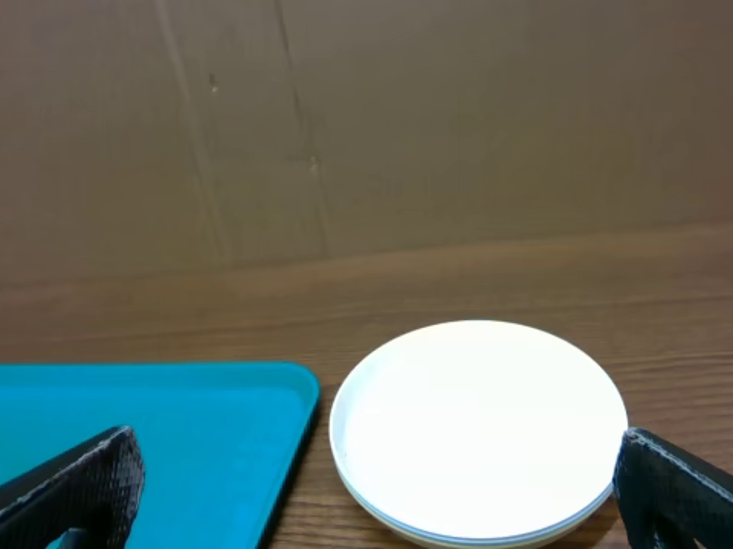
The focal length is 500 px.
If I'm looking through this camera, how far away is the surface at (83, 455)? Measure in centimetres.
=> 7.9 centimetres.
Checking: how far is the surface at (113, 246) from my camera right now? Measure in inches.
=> 27.8 inches.
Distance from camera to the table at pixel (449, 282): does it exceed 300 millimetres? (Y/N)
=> Y.
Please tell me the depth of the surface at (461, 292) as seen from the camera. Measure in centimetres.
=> 51.4 centimetres.
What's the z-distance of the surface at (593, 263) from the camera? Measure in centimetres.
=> 51.9 centimetres.
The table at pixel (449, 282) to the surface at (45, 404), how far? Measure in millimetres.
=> 406 millimetres.
